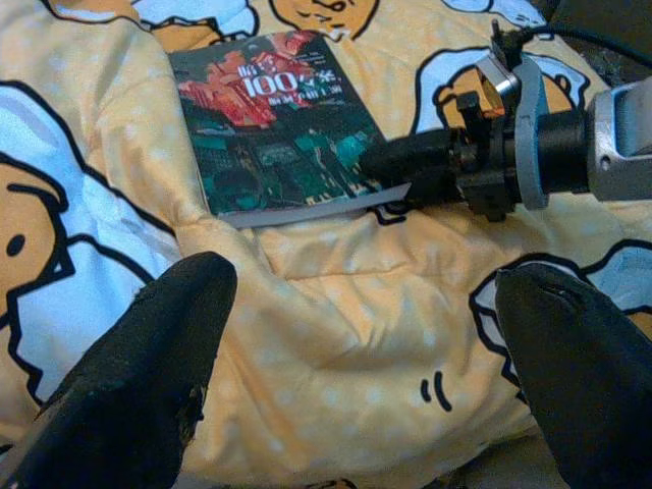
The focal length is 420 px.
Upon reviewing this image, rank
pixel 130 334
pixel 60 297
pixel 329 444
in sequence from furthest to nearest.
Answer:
1. pixel 329 444
2. pixel 60 297
3. pixel 130 334

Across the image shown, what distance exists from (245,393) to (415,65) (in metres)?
0.31

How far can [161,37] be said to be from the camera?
0.37 m

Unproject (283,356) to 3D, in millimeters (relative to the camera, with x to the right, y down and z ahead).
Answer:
(-26, 61, 232)

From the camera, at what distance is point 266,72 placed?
343 millimetres

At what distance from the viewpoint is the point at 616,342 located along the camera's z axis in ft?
0.21

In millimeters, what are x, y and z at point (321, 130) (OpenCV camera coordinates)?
(-7, -89, 312)

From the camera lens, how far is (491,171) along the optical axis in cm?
23.6

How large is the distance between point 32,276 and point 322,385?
0.17 meters

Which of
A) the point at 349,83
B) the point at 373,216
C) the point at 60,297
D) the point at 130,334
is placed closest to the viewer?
the point at 130,334

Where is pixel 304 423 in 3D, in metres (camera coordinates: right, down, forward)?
(-0.016, 0.103, 0.241)

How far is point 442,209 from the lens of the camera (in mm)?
294

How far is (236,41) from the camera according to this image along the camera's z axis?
1.196ft

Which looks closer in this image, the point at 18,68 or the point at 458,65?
the point at 18,68

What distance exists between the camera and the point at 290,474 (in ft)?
0.84

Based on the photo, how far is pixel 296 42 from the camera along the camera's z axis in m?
0.37

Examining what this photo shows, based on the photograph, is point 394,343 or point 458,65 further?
point 458,65

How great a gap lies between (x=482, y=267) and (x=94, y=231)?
0.25m

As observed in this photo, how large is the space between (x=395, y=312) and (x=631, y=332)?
18.9 centimetres

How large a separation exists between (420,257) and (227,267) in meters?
0.20

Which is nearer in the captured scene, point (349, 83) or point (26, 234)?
point (26, 234)

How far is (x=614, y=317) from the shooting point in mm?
71

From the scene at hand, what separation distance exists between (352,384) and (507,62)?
215mm
